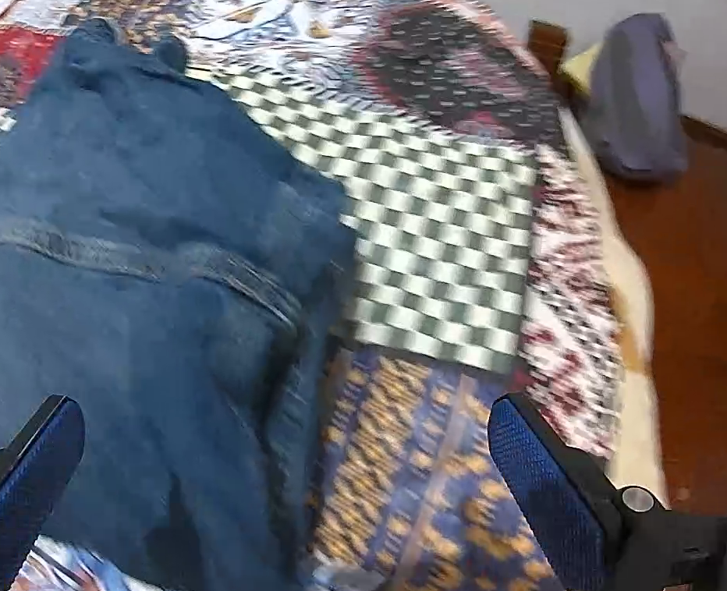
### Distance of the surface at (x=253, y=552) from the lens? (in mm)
156 mm

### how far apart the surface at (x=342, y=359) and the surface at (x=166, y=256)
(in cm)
12.2 cm

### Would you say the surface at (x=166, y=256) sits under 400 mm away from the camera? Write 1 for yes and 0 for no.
1

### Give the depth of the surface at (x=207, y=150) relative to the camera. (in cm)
20.0 cm

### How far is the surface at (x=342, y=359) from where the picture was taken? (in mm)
267 mm

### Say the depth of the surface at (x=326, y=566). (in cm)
21.0 cm

